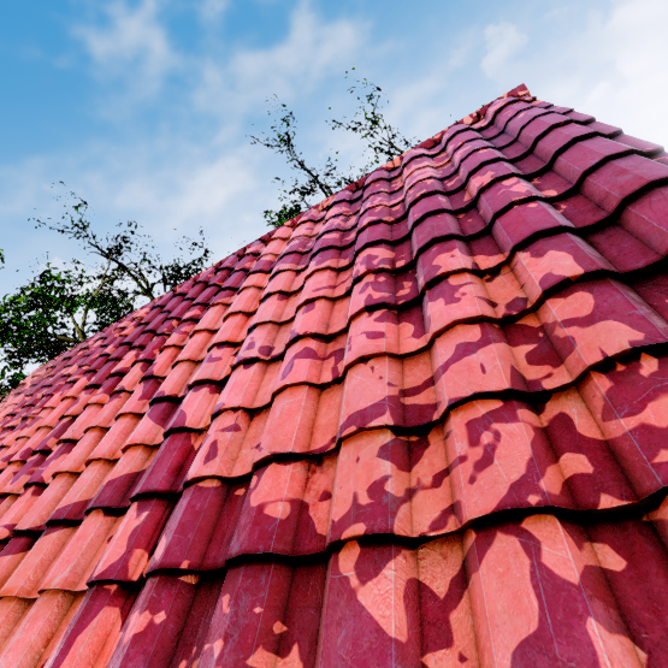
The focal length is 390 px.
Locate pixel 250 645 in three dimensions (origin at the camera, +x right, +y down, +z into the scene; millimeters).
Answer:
(-302, 1125, 1419)

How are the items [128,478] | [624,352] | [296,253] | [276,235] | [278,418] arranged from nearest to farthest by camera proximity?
[624,352]
[278,418]
[128,478]
[296,253]
[276,235]

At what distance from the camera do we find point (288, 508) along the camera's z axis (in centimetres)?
181

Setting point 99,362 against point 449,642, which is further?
point 99,362

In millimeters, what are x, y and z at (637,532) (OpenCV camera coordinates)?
(876, 572, 1153)

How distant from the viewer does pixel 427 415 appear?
5.96 ft

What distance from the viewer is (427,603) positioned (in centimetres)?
129

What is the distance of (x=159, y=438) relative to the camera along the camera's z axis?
10.0 feet

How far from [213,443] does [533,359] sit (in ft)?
6.21

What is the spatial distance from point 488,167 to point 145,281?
47.7m

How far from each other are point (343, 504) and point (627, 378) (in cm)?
116

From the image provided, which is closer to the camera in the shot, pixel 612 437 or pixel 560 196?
pixel 612 437

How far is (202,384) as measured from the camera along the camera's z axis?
3.20m

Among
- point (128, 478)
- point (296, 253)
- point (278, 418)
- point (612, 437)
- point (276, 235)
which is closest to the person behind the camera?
point (612, 437)

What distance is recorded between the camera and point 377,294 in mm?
2687

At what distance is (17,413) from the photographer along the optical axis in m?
6.27

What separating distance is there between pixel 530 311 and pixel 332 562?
1474mm

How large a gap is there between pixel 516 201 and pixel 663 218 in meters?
0.89

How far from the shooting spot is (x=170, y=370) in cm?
403

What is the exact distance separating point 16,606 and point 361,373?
2.64 meters

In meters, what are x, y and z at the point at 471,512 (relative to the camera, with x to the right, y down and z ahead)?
(0.46, 0.60, 1.33)

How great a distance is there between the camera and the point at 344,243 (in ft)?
12.8
